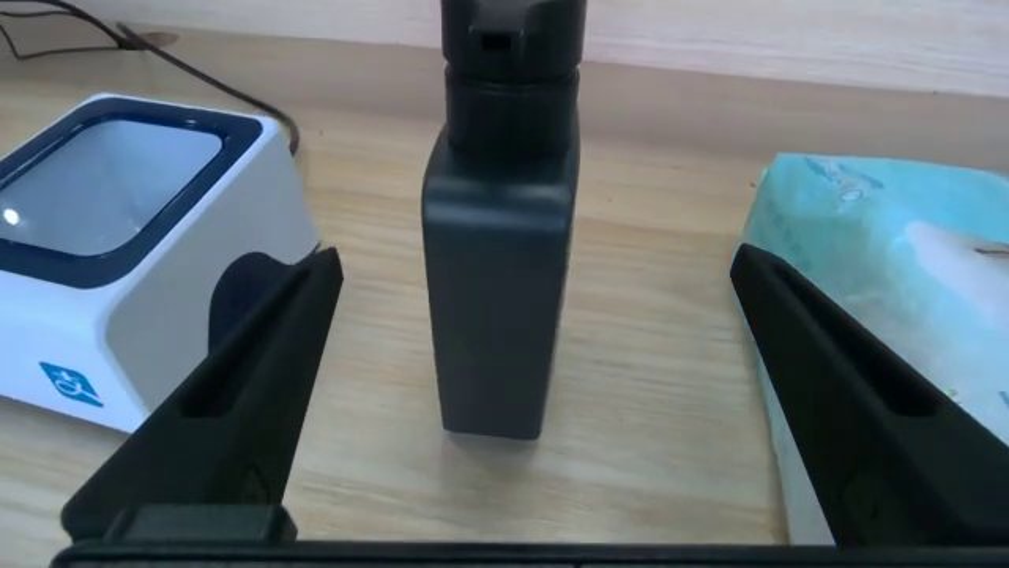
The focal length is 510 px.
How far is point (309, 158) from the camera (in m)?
0.31
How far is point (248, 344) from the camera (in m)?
0.09
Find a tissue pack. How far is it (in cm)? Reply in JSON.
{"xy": [883, 300], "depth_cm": 13.6}
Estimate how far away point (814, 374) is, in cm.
9.0
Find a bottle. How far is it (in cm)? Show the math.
Position in the image: (503, 270)
Edge pixels: (422, 206), (571, 222)
Size in the image = √((571 − 422)² + (222 − 206)²) = 150 px
True size ≈ 3.1 cm
Depth = focal length × true size / size in the image = 510 × 3.1 / 150 = 10.5 cm
